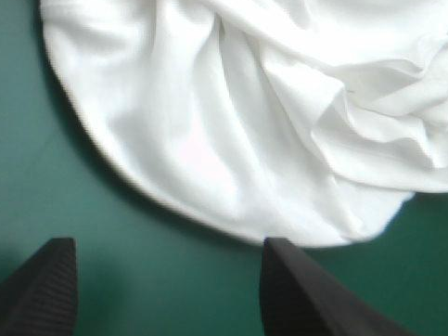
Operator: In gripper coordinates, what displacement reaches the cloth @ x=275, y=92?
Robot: 0.039 m to the right, 0.031 m up, 0.067 m forward.
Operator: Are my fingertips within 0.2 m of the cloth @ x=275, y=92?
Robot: Yes.
